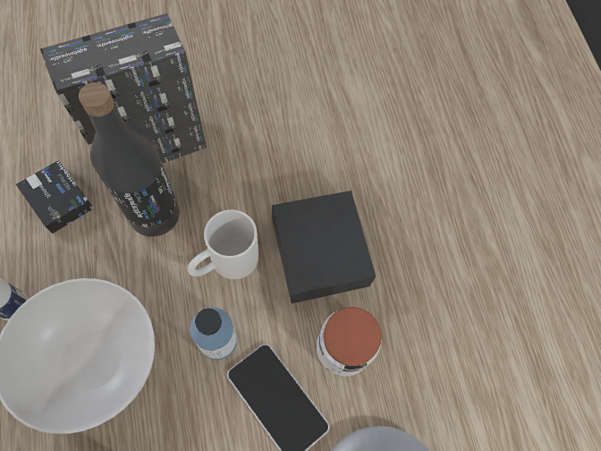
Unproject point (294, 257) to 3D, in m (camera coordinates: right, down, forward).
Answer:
(-0.008, 0.045, 0.768)

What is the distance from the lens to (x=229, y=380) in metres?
0.746

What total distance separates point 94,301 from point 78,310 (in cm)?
2.5

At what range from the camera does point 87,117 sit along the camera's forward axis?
0.707 metres

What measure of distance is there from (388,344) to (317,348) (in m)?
0.109

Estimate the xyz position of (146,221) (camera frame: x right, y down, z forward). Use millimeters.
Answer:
(-216, -6, 773)

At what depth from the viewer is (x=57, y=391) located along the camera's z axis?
2.398 feet

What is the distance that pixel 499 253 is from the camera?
84.2cm

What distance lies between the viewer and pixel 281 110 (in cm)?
92.4

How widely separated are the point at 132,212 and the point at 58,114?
0.912 feet

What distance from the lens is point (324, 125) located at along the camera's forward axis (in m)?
0.917

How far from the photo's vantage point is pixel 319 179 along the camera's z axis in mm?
878

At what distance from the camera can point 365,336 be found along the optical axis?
68.9 cm

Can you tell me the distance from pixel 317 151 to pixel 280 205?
0.148m

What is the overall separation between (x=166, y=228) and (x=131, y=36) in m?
0.276

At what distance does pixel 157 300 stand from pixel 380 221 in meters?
0.356

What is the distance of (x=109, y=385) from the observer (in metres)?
0.739

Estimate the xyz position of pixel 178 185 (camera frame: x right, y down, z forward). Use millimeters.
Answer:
(-191, -62, 862)
